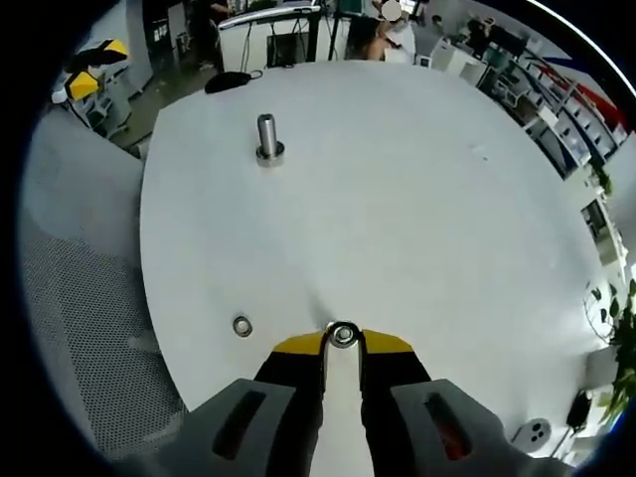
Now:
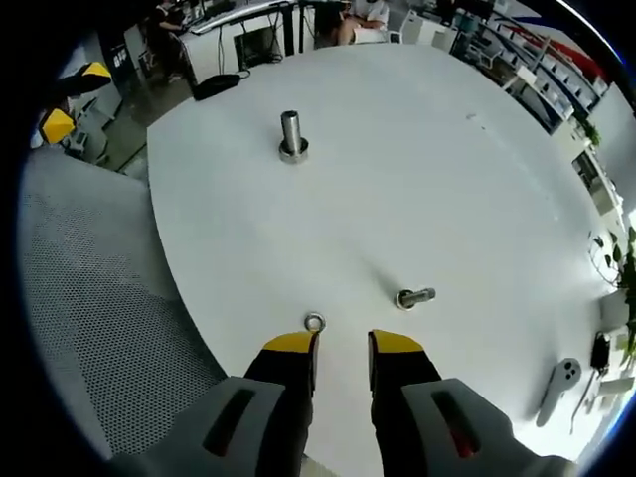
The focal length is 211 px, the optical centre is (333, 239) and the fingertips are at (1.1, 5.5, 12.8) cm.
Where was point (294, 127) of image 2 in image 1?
[270, 130]
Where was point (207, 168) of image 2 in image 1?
[193, 159]
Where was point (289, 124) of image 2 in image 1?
[265, 127]
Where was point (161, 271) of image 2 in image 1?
[134, 252]
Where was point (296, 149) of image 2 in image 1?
[271, 152]
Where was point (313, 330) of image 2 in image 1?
[240, 331]
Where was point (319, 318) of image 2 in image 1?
[248, 321]
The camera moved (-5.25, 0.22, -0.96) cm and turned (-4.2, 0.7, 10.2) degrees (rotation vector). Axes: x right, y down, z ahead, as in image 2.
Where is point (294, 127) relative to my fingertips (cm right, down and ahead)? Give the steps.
In image 1: (270, 130)
Lens distortion: too large to triangulate
Depth by eye ~ 20.0 cm
Right of the camera ~ -4.2 cm
Down from the camera ~ -11.9 cm
From the fingertips = (right, down, depth) - fingertips = (-4.2, -11.9, 20.0) - (1.1, 5.5, 12.8) = (-5.3, -17.4, 7.2) cm
Between the fingers? no
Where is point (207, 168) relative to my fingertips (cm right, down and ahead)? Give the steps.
In image 1: (193, 159)
Lens distortion: too large to triangulate
Depth by eye ~ 24.0 cm
Right of the camera ~ -17.4 cm
Down from the camera ~ -9.7 cm
From the fingertips = (right, down, depth) - fingertips = (-17.4, -9.7, 24.0) - (1.1, 5.5, 12.8) = (-18.5, -15.2, 11.2) cm
Between the fingers? no
